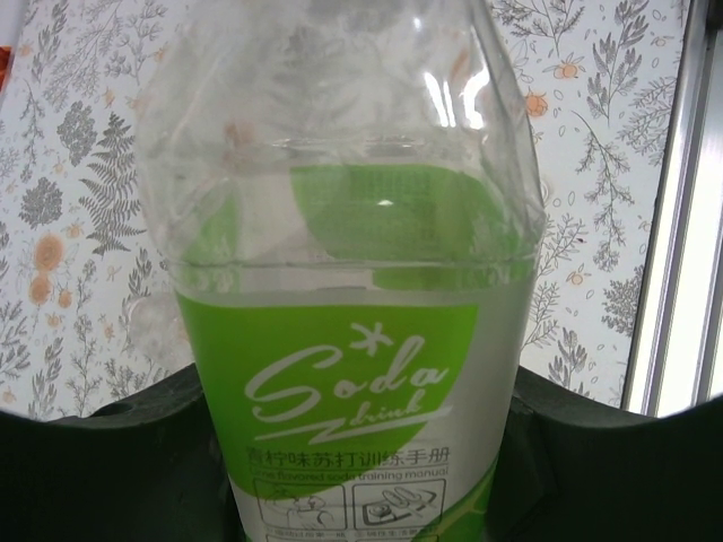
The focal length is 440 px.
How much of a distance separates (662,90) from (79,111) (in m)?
0.576

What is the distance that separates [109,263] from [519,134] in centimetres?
42.1

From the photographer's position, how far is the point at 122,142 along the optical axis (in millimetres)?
476

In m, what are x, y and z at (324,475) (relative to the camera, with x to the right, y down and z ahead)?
(-0.005, 0.032, 0.068)

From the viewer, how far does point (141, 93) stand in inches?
18.66

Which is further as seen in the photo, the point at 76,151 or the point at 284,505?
the point at 76,151

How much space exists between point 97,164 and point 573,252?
1.592ft

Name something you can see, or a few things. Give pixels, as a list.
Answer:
- green bottle (351, 283)

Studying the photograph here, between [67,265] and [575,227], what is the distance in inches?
19.91

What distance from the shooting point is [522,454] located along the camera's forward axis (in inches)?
2.83

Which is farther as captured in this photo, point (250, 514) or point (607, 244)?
point (607, 244)

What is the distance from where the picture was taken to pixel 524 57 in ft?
1.215

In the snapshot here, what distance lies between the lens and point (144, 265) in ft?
1.478

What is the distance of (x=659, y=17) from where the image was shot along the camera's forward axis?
1.134ft

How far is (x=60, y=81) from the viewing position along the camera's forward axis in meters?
0.510

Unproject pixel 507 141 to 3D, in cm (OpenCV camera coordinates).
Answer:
(12.7, -11.0, 37.2)

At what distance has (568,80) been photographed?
35.9 cm

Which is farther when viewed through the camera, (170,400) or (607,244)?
(607,244)
